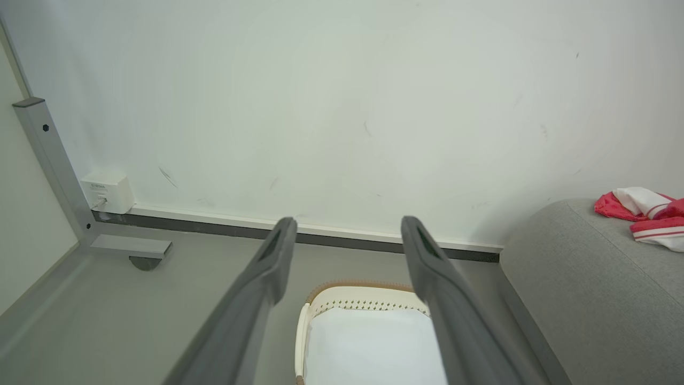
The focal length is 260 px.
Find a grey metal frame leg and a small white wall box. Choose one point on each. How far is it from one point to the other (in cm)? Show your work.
Grey metal frame leg: pixel (54, 161), depth ≈ 44.9 cm
Small white wall box: pixel (107, 192), depth ≈ 61.2 cm
Offset in the image plane ≈ 6.5 cm
Depth offset = 61.2 - 44.9 = 16.3 cm
Total distance = √(offset in the image plane² + depth offset²) = √(6.5² + 16.3²) = 17.5 cm
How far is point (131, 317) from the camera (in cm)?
52.3
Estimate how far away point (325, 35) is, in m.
0.493
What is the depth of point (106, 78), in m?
0.516
